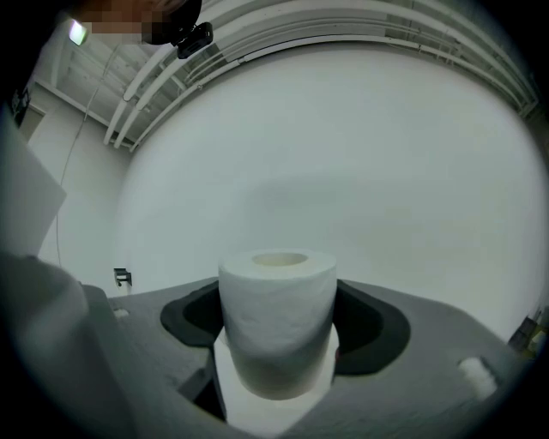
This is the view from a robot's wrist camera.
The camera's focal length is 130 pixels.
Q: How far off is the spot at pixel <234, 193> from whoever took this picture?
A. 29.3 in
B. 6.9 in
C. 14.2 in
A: C.
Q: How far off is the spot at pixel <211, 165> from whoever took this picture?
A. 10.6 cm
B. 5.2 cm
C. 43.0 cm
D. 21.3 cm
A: C.
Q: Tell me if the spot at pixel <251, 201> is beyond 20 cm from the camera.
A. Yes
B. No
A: A.
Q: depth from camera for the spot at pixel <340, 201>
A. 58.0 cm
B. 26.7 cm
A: B.
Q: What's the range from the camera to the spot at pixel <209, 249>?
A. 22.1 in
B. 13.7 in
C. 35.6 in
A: B.
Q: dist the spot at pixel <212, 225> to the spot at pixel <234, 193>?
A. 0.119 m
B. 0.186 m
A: A.
